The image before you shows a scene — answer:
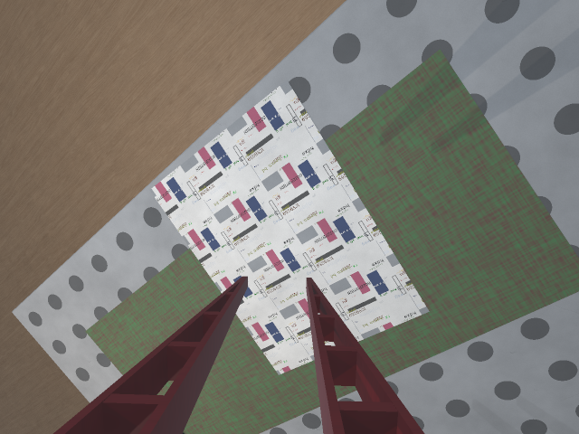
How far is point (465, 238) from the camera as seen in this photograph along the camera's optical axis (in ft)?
0.774

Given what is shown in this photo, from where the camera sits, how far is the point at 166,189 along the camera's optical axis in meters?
0.281

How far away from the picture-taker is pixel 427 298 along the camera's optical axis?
25.5 cm

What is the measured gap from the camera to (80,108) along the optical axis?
970 mm

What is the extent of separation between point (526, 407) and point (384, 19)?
1.462 feet

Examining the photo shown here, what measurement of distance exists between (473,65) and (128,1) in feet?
3.965

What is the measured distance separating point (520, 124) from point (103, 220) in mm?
1382

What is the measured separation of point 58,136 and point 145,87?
0.495 meters

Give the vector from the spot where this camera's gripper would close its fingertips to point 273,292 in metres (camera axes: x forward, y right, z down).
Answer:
(0.131, -0.011, 0.051)

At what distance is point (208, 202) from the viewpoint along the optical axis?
275 mm

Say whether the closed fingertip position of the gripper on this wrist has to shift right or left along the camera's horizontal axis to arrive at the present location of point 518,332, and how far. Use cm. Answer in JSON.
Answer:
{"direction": "right", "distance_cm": 25.7}

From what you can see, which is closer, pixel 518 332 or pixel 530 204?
pixel 530 204

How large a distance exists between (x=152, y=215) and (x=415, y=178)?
1.029 ft

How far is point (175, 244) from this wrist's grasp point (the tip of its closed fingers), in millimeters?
199

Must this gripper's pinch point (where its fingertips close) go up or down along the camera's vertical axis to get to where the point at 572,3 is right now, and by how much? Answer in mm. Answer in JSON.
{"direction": "up", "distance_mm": 221}

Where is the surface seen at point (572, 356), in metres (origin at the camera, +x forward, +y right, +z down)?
(0.242, 0.302, 0.149)

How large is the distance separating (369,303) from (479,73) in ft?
0.829

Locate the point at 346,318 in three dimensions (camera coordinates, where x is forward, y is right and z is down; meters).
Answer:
(0.276, 0.069, 0.124)

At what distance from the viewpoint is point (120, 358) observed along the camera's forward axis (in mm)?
351

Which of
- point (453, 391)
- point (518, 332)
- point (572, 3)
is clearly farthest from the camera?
point (453, 391)

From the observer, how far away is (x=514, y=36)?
0.649 ft

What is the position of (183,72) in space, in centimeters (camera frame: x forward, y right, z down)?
(86.9, -40.7, -55.2)

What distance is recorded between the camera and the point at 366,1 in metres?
0.210

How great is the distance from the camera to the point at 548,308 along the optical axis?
0.776 ft

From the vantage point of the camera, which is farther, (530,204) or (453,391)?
(453,391)

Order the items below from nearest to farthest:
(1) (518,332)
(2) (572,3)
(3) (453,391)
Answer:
(2) (572,3) → (1) (518,332) → (3) (453,391)
